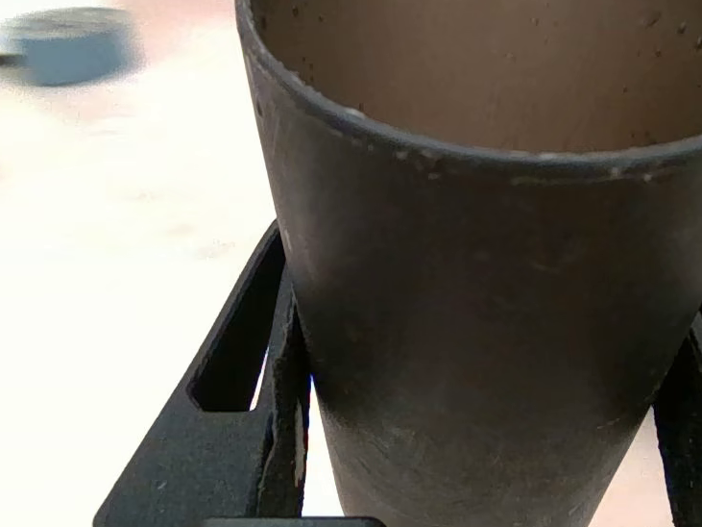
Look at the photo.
Measured from the camera, point (178, 356) is 37 cm away.
Measured from the camera, point (11, 18) is 76 cm away.
Measured from the camera, point (172, 254) is 45 cm away.
Measured from the camera, point (88, 42) is 71 cm away.
Measured from the camera, point (1, 204) is 53 cm away.
Measured from the camera, point (42, 171) is 57 cm away.
Point (37, 413) lies at roughly 35 cm from the camera.
Between point (42, 171) and point (1, 204), the distance is 5 cm.
